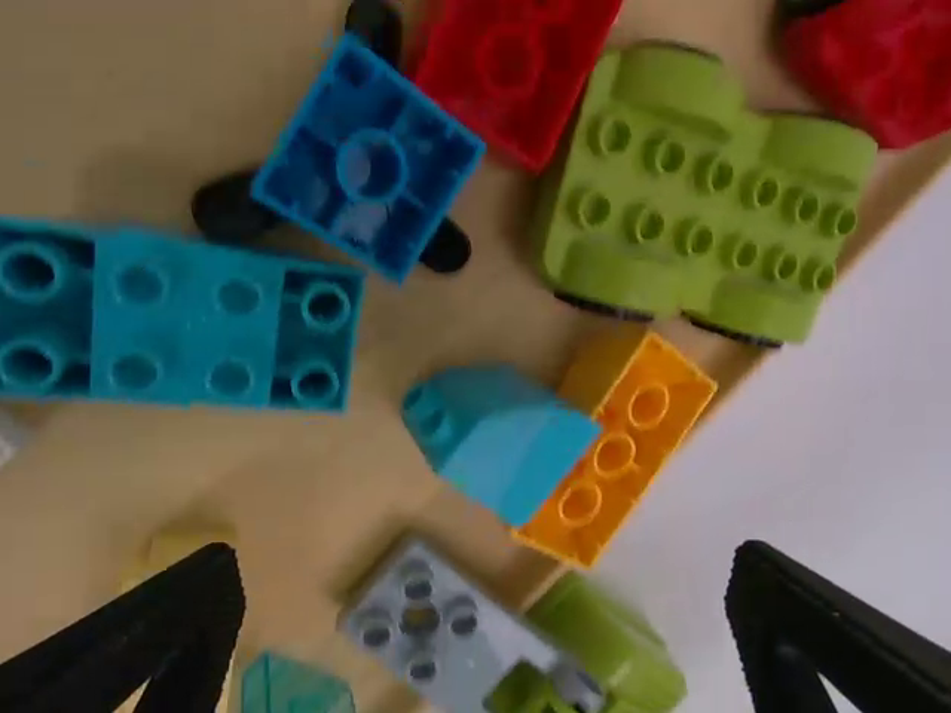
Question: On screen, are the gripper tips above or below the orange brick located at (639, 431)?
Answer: below

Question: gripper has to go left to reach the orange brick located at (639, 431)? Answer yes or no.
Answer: no

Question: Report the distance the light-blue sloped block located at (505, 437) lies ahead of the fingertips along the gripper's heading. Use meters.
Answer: 0.043

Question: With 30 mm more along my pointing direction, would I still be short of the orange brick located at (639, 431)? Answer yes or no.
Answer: yes

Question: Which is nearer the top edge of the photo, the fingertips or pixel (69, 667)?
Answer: the fingertips

